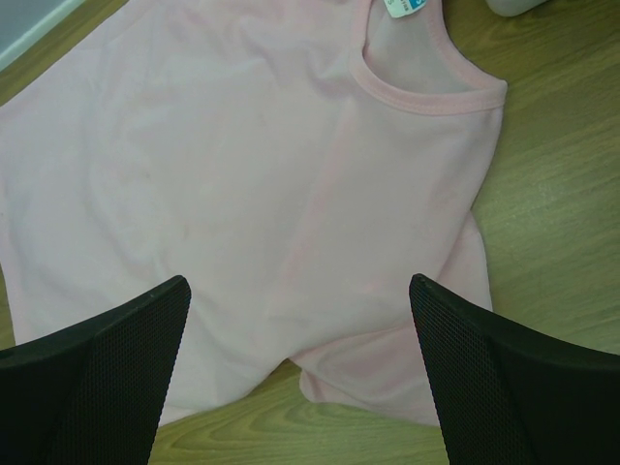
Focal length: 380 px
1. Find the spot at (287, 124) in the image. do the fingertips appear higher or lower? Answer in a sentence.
In the image, the fingertips appear lower than the spot at (287, 124).
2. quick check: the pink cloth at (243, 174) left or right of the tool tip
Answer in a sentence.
Measured against the claw, the pink cloth at (243, 174) lies left.
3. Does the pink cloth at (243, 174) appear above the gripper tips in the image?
Yes.
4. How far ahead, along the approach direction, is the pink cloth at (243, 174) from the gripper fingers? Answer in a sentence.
In the gripper's forward direction, the gap from the tips to the pink cloth at (243, 174) measures 7.2 in.
